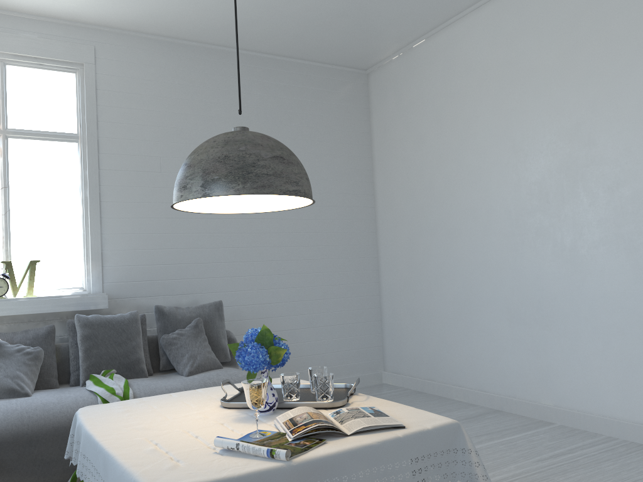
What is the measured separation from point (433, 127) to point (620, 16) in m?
2.01

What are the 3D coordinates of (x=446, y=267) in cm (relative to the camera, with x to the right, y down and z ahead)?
(124, 16, 553)

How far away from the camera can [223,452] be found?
1.84 metres

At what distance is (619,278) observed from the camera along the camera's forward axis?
3.99m

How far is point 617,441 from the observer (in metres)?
3.93

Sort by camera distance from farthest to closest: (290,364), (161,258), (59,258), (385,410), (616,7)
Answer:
(290,364) > (161,258) > (59,258) > (616,7) > (385,410)

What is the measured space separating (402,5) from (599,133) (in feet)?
6.93

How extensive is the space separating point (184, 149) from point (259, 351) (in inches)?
145

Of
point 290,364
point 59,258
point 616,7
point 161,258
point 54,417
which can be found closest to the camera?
point 54,417

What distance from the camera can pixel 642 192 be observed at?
151 inches

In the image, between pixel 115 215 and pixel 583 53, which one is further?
pixel 115 215

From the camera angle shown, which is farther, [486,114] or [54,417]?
[486,114]

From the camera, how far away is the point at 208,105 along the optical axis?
5.63 metres

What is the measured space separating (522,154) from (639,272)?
54.2 inches

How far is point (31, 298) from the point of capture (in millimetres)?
4479

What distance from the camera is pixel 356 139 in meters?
6.51

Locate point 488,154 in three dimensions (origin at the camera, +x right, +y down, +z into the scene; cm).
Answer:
(151, -87, 503)

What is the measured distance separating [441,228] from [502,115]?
49.3 inches

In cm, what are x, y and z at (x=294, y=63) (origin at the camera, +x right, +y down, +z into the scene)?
(-30, -208, 616)

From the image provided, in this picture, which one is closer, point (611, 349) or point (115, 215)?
point (611, 349)

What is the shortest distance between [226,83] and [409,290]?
2.92m

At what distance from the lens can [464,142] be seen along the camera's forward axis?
527cm

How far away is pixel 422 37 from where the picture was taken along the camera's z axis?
18.8 ft
